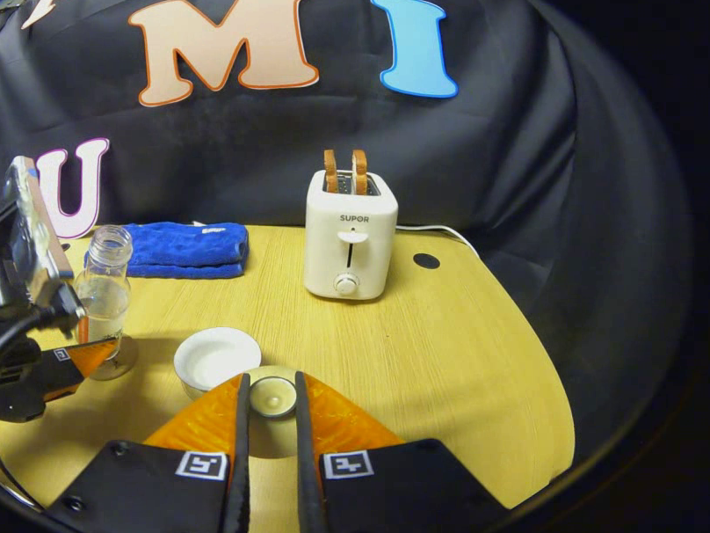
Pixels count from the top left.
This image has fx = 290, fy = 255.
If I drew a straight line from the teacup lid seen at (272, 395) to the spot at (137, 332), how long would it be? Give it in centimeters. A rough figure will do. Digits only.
31
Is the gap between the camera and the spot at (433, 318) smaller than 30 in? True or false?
True
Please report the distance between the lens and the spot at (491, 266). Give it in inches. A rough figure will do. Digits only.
28
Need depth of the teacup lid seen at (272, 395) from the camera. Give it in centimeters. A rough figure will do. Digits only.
12
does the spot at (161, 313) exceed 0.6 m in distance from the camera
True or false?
False
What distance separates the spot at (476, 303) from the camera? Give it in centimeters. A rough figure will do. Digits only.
46
